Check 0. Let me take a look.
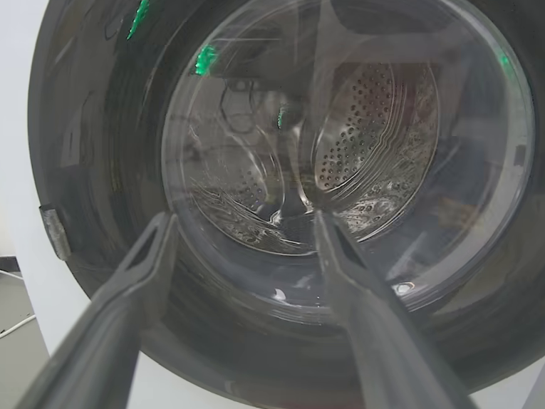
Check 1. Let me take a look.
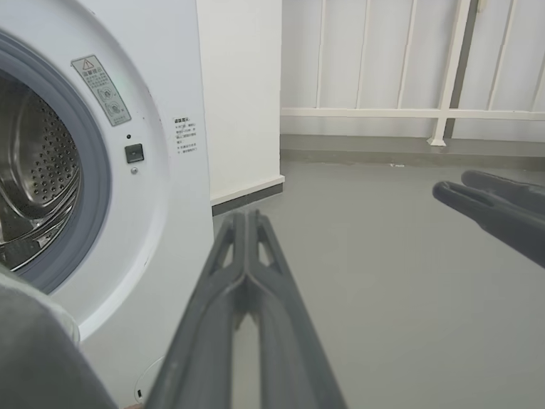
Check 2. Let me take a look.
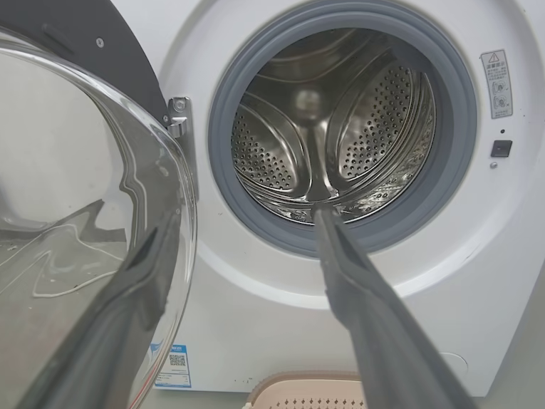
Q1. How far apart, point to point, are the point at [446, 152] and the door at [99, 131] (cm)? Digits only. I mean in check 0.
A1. 31.1

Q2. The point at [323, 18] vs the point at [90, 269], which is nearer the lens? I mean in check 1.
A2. point at [90, 269]

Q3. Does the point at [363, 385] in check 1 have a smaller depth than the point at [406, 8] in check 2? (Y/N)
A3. N

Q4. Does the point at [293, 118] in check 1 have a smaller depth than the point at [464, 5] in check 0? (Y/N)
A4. N

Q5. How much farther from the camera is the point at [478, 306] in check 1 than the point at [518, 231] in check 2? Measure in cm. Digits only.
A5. 39.4

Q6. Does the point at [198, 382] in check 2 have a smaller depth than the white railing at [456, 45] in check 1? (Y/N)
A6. Y

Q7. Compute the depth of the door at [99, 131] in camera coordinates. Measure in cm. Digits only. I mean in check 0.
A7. 26.4

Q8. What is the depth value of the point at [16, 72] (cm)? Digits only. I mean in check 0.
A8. 26.1

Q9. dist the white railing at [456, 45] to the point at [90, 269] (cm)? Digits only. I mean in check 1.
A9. 190.0

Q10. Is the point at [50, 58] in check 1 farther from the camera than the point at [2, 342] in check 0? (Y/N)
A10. N

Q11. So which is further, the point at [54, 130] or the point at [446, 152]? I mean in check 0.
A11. point at [446, 152]

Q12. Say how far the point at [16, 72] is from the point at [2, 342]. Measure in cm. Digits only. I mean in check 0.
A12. 76.0

